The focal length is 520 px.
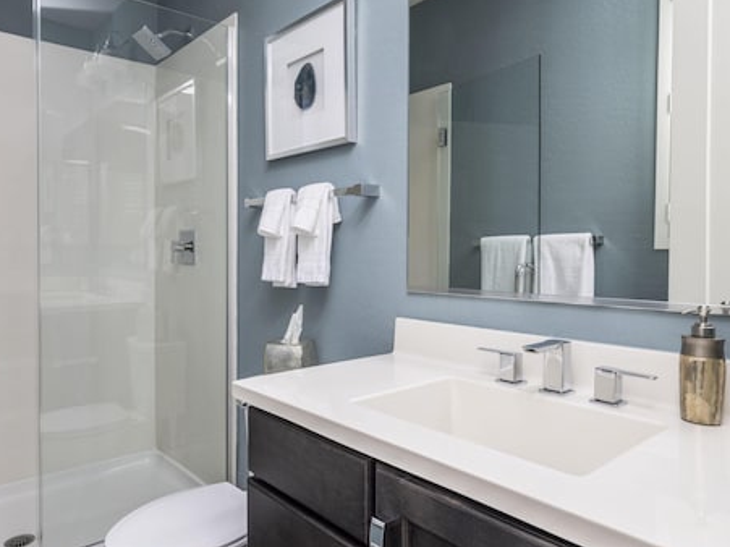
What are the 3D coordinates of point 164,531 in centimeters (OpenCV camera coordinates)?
(-51, 65, 131)

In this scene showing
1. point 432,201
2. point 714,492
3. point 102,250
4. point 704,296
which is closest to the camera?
point 714,492

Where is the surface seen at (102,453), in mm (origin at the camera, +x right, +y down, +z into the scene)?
(-1070, 733, 2060)

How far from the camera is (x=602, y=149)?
1.06 metres

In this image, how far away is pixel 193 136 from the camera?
2121 mm

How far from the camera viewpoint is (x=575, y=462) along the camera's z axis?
96 centimetres

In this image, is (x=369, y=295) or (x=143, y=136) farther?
(x=143, y=136)

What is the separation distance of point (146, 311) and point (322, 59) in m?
1.32

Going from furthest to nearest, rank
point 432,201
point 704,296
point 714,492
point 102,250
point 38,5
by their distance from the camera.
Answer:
1. point 102,250
2. point 38,5
3. point 432,201
4. point 704,296
5. point 714,492

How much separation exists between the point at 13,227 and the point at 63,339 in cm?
67

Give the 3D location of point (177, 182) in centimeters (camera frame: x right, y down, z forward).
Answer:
(-80, -39, 212)

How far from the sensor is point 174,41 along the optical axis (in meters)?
2.03

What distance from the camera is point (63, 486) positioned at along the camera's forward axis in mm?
1869

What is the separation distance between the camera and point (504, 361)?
1108 millimetres

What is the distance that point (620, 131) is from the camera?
1030 millimetres

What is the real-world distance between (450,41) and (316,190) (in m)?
0.54

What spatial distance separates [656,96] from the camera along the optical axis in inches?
38.7

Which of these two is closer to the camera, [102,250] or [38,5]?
[38,5]

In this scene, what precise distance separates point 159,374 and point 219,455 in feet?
1.51

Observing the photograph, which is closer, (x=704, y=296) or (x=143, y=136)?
(x=704, y=296)

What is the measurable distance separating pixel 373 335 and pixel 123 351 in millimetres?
1292

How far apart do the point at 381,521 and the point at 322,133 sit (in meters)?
1.16

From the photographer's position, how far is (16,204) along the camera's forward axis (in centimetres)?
221
